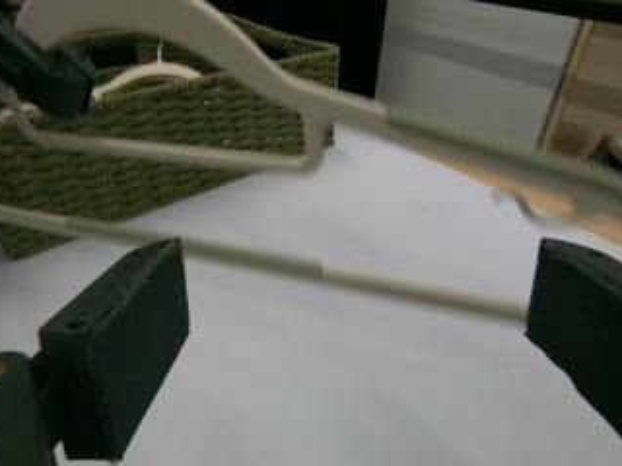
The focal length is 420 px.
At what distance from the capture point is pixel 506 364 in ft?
0.939

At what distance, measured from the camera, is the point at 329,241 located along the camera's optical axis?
1.291ft

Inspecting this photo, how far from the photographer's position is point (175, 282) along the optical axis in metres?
0.091

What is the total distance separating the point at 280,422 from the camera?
0.256 m

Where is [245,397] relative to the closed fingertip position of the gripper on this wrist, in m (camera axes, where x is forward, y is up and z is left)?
(0.157, -0.098, 0.053)

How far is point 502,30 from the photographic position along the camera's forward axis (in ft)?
4.389

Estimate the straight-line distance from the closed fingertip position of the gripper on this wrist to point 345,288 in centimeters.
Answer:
22.4

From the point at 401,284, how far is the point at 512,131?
135.2 centimetres

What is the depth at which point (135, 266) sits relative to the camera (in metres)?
0.082

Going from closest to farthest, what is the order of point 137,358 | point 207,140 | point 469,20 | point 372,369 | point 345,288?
point 137,358 < point 372,369 < point 345,288 < point 207,140 < point 469,20

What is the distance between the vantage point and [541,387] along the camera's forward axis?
272 millimetres

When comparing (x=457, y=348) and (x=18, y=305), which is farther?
(x=18, y=305)

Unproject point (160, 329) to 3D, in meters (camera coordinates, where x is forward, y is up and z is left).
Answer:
(0.083, -0.019, 0.030)

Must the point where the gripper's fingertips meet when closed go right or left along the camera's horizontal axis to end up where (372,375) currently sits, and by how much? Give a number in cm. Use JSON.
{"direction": "right", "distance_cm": 3.0}

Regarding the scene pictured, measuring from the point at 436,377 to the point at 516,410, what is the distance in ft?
0.166

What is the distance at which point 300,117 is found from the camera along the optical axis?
1.625 ft

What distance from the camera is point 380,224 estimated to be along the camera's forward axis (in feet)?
1.361

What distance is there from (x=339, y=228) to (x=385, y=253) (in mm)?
56

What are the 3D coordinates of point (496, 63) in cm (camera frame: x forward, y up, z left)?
(139.5, 57.0, -62.3)

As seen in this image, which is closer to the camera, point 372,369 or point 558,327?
point 558,327

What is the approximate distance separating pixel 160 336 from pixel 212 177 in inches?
15.36

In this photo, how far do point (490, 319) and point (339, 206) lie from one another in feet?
0.627

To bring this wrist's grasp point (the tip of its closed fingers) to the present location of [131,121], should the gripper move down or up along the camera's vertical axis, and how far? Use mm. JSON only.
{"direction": "up", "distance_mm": 106}

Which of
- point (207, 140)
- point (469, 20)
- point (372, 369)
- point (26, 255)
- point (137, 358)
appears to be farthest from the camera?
point (469, 20)

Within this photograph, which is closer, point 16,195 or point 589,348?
point 589,348

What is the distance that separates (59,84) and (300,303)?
219 millimetres

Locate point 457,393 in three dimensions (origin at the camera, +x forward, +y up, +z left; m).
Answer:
(0.269, -0.103, -0.095)
